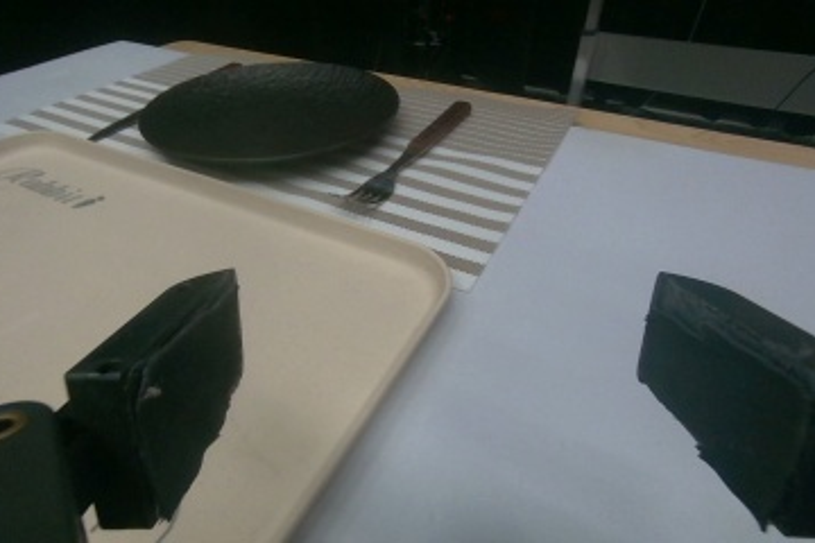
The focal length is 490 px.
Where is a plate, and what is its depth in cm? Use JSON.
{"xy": [268, 107], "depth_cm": 43.7}
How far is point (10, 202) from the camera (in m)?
0.329
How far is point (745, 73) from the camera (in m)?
1.394
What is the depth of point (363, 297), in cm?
25.3
